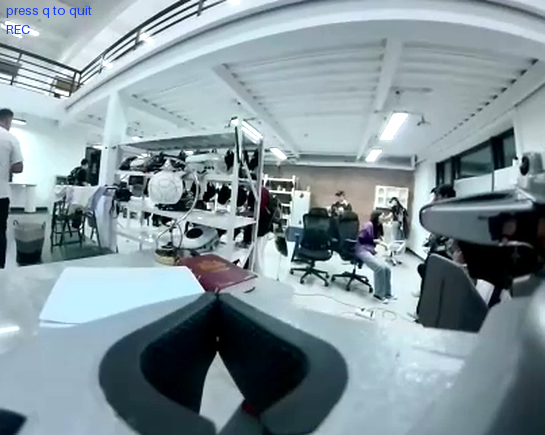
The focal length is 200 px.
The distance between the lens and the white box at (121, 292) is 0.34m.
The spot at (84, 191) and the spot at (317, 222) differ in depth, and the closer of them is the spot at (84, 191).
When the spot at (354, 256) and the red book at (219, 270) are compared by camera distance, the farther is the spot at (354, 256).
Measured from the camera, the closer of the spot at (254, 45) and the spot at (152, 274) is the spot at (152, 274).
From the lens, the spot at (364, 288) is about 3.42m away.
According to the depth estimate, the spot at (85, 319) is 0.23m from the camera.
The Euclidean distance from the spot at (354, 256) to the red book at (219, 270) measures 3.21m.
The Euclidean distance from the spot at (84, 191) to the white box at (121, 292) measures 1.77m.
